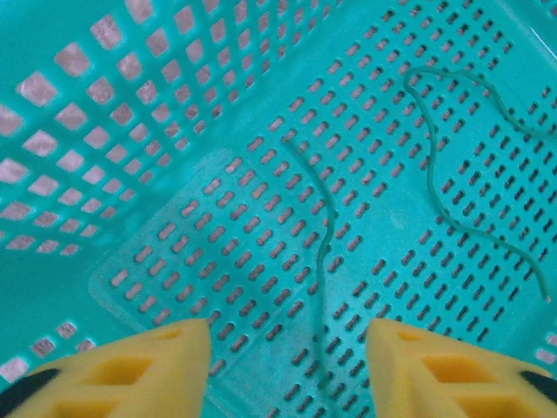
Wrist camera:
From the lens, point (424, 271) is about 7 inches away.
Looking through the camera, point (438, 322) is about 7 inches away.
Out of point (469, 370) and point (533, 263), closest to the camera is point (469, 370).
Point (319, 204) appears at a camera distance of 7 inches.
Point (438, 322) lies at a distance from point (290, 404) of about 4 inches.
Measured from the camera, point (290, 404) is 7 inches away.
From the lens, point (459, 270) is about 7 inches away.
